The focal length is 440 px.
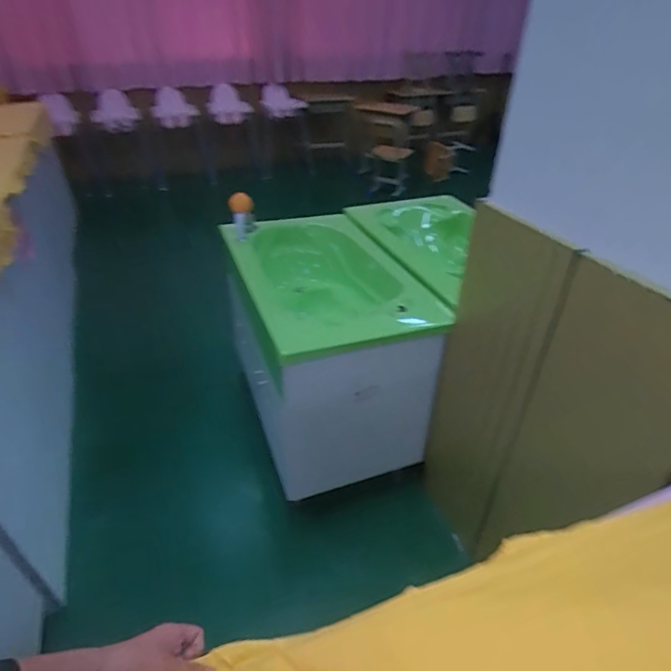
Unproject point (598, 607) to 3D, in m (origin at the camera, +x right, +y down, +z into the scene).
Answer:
(0.309, 0.319, 0.525)

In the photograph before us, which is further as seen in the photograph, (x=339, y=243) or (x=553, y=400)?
(x=339, y=243)

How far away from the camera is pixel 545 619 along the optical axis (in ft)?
1.69

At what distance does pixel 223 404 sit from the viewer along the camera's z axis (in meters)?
1.65

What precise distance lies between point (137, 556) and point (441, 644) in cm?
147.9

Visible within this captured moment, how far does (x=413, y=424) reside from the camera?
1560mm

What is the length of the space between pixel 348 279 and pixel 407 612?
1299mm

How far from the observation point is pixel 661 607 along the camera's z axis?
53.6 cm

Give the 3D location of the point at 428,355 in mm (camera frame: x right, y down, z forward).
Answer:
(292, 62, 1391)

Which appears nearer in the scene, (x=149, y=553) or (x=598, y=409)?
(x=598, y=409)

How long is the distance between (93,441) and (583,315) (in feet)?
5.30

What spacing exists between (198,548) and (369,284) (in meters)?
1.18

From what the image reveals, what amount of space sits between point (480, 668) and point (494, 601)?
0.243ft

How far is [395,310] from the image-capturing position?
1.43 m

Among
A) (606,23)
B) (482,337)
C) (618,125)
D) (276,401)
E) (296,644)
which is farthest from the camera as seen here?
(276,401)

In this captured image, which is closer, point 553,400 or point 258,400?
point 553,400

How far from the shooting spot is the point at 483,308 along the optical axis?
4.028 ft

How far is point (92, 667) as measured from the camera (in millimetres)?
452

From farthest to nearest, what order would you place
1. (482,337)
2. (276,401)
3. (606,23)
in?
(276,401), (482,337), (606,23)

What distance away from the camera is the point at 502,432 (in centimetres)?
126.7

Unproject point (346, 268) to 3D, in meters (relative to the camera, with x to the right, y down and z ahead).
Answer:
(0.042, -0.255, 1.689)

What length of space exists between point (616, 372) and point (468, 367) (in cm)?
42.9

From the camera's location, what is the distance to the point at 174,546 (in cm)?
166.3
